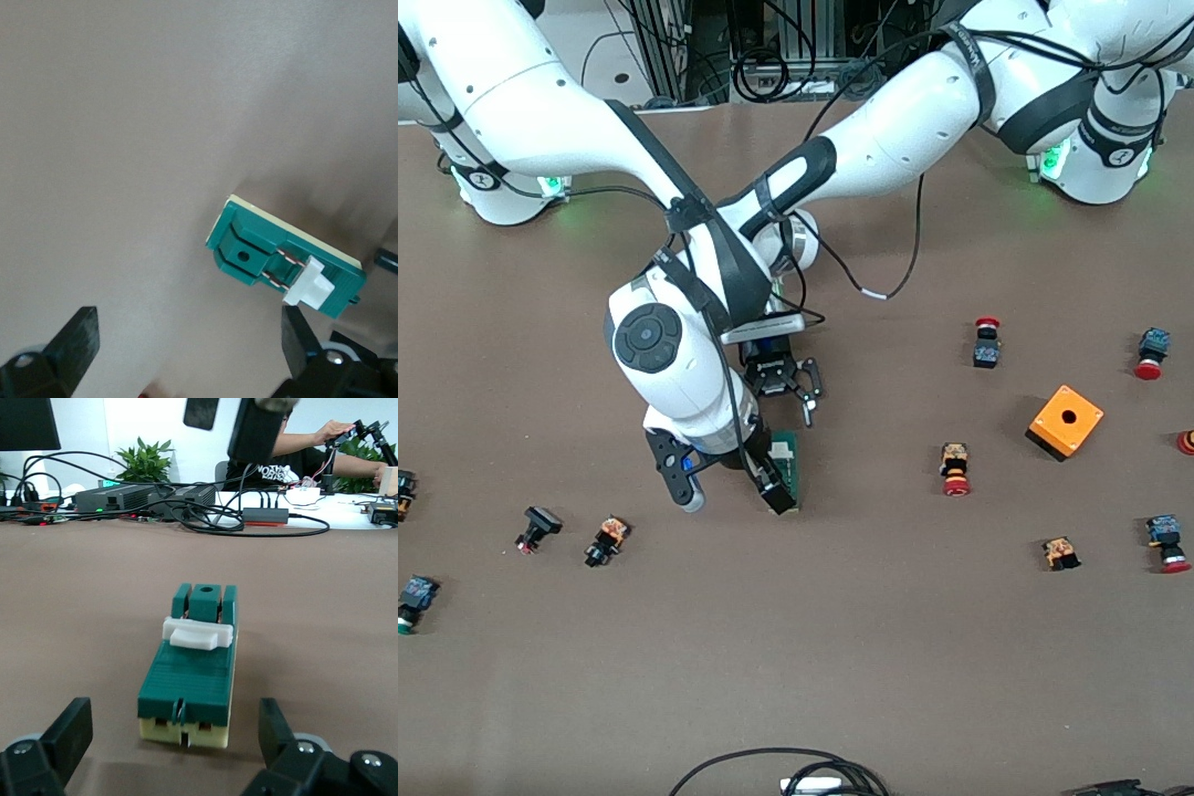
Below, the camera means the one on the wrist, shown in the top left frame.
Input: From what the wrist cam shows, up or down to be dead-on the switch at (x=275, y=252)?
Output: up
Input: Along the direction of approach, how far does the switch at (x=275, y=252) lie ahead of the tips in cm? Number only.
Output: 7.1
Input: Sideways move to line up with the switch at (x=275, y=252), please. Answer in cm. Number only. Count left as positive.
Output: -5.8
